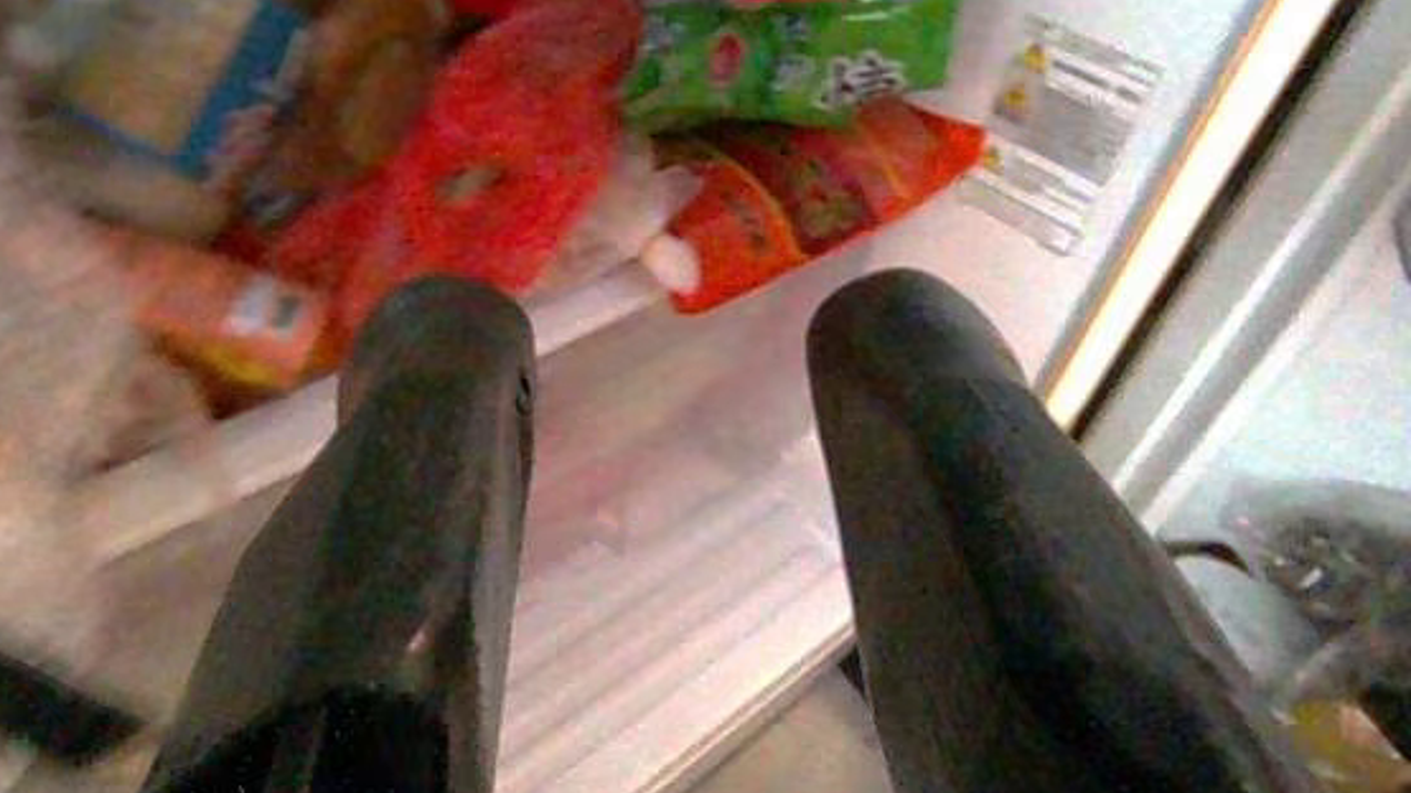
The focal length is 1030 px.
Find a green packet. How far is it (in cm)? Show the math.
Location: (799, 49)
Endpoints: (788, 1), (803, 125)
Span in the image = √((803 - 788)² + (125 - 1)²) = 125 px
True span ≈ 4.9 cm
Distance from the camera = focal length · true span / span in the image = 1030 · 4.9 / 125 = 40.4 cm
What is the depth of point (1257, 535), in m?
0.50
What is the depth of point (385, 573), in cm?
6.1
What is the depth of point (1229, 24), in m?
0.39
